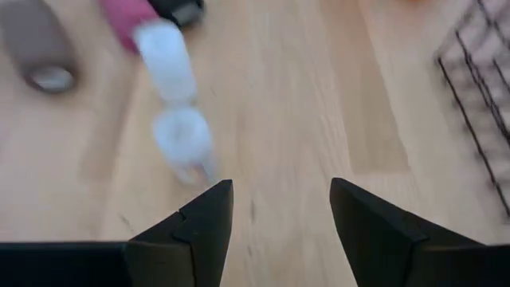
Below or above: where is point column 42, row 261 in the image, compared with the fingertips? Point column 42, row 261 appears below the fingertips in the image.
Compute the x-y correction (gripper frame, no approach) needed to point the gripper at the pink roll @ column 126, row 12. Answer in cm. You'd move 12.5 centimetres to the left and 8.6 centimetres up.
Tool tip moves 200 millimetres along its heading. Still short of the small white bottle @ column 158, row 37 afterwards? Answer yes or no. no
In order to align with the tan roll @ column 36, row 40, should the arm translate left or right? Left, I think.
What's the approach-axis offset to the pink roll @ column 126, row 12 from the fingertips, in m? 0.157 metres in the pointing direction.
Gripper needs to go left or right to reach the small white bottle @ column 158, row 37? Left.
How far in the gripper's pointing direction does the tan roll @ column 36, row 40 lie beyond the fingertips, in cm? Around 12.9 centimetres to go.
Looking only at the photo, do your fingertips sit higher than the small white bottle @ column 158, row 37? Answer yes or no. No.
